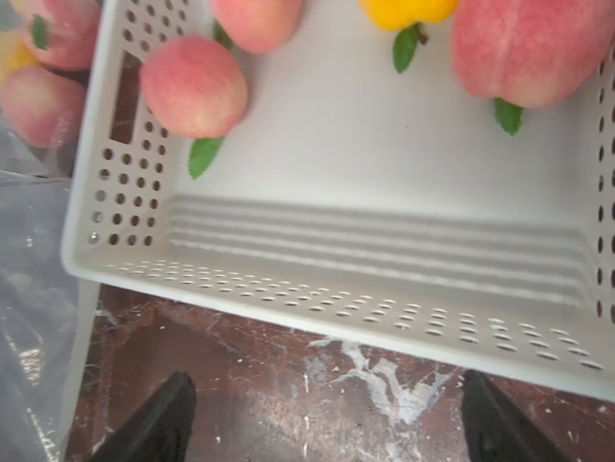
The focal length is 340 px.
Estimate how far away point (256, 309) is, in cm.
17.3
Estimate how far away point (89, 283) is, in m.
0.341
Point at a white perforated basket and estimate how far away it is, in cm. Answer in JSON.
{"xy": [370, 221], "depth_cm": 24.0}
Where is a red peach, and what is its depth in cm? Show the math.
Pixel: (194, 90)
Edge pixels: (151, 110), (238, 67)
Size in pixels = √((238 − 151)² + (110 − 67)²) = 97 px
Physical size ≈ 7.1 cm
Depth = focal length × physical size / size in pixels = 340 × 7.1 / 97 = 24.9 cm
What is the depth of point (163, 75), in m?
0.236
